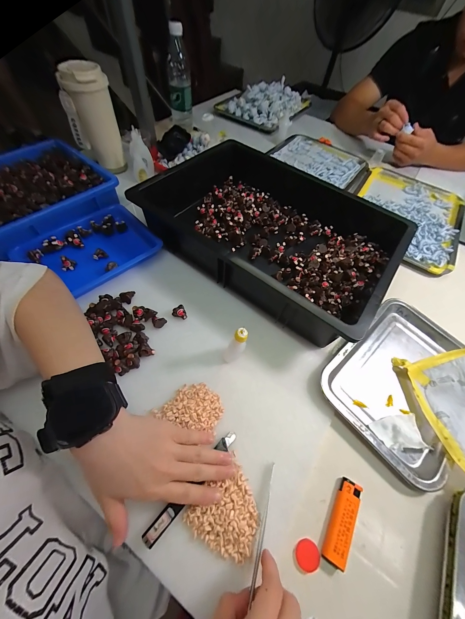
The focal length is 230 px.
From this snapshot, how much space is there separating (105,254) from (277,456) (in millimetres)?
423

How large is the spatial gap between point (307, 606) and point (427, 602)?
12.0 cm

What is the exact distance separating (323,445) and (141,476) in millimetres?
226

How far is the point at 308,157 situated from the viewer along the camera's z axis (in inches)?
27.40

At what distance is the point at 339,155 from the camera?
0.700m

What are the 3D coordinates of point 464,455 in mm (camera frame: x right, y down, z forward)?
(293, 185, 285)

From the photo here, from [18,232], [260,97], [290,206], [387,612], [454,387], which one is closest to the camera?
[387,612]

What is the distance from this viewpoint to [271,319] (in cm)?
37.6

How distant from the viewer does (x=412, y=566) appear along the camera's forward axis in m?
0.244

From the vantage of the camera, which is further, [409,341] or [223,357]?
[409,341]

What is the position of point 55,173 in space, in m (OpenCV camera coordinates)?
(-0.365, -0.280, 0.464)

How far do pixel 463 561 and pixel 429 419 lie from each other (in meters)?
0.139

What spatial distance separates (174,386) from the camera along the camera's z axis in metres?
0.315

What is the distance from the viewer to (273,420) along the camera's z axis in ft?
1.014

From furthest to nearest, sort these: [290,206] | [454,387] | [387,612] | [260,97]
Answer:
[260,97] → [290,206] → [454,387] → [387,612]

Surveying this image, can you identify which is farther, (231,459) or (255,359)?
(255,359)

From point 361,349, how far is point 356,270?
0.144 m

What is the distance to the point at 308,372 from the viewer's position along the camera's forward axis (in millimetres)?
344

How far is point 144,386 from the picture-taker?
1.025ft

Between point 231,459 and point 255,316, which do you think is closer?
point 231,459

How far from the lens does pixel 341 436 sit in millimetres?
308

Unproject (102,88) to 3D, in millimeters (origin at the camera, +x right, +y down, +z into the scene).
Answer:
(-255, -435, 443)

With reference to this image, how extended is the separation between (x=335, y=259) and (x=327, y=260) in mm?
17
